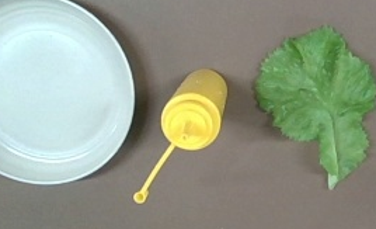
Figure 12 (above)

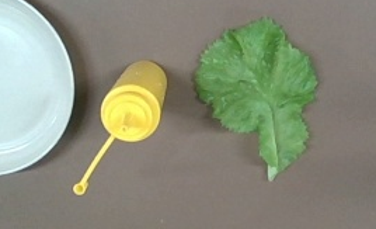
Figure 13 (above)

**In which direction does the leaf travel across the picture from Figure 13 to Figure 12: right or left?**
right

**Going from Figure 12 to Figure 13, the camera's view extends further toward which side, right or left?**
right

